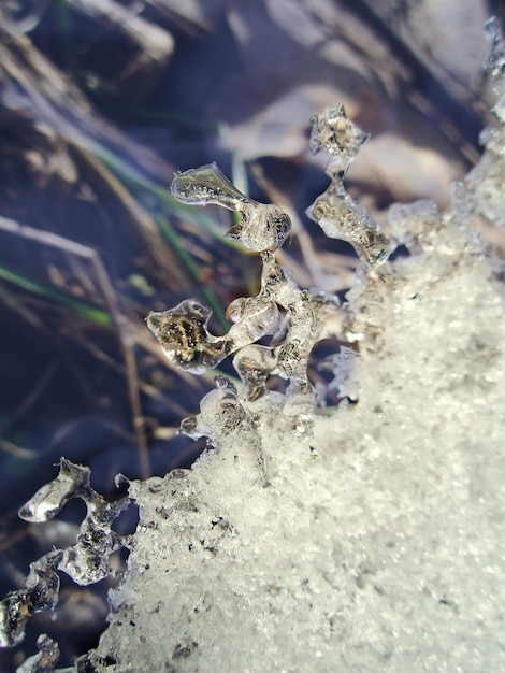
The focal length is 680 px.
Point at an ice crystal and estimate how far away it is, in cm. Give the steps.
Location: (244, 312)
Endpoints: (216, 166), (261, 394)
Size in pixels = √((261 − 216)² + (394 − 166)²) = 232 px
Actual size ≈ 3.3 cm
Distance = focal length × actual size / size in pixels = 680 × 3.3 / 232 = 9.7 cm
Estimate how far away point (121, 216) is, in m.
0.136
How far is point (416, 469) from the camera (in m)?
0.095
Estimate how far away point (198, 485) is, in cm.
9.5
